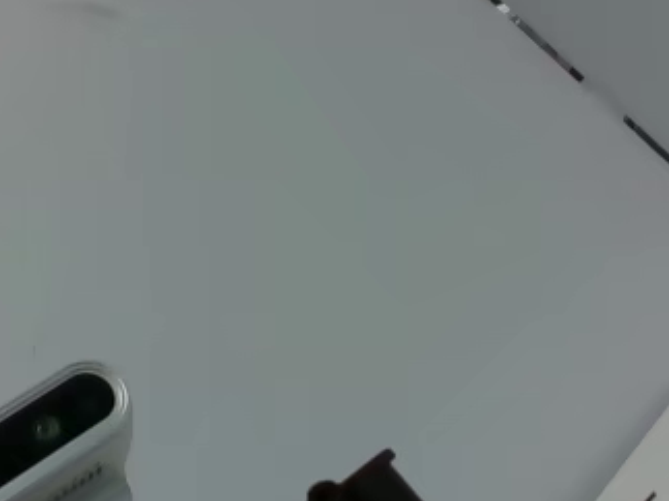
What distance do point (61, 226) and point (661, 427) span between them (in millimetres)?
383

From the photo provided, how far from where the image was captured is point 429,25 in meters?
0.781

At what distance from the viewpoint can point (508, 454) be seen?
30.92 inches

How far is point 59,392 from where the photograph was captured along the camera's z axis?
0.346m

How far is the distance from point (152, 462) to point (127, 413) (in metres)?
0.408

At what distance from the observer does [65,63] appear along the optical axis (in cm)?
73.6

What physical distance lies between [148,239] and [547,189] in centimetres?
25.2

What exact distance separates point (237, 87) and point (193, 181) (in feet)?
0.204

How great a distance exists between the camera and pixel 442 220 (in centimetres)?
78.0

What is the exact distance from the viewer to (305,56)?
2.509 ft

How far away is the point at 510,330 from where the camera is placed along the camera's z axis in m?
0.787

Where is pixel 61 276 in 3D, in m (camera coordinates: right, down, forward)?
(-0.161, 0.015, 0.734)

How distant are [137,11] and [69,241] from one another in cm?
14.2

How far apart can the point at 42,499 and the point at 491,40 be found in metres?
0.524

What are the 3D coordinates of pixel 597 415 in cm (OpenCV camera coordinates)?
(16.5, 10.4, 79.5)

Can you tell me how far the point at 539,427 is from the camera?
78.9 centimetres

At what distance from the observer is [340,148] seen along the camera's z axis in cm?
76.8

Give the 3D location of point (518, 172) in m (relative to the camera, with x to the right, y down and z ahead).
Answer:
(0.115, -0.048, 0.790)
